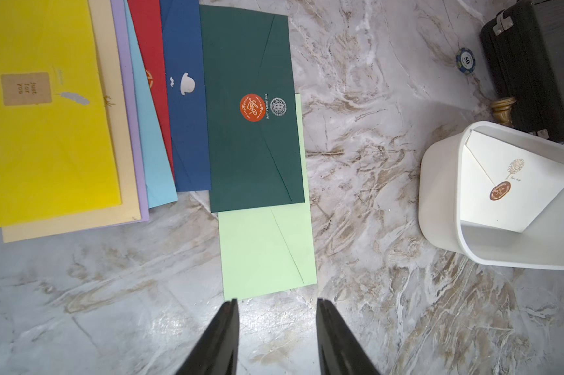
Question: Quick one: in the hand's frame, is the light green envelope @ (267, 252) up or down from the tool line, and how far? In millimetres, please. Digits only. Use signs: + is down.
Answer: 90

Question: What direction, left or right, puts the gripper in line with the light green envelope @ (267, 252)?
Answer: left

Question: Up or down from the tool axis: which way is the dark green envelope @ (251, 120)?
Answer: up

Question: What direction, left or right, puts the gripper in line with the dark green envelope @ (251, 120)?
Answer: left

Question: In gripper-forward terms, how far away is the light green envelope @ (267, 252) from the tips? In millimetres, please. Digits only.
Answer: 131

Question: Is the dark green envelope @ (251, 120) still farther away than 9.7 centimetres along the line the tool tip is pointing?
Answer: yes

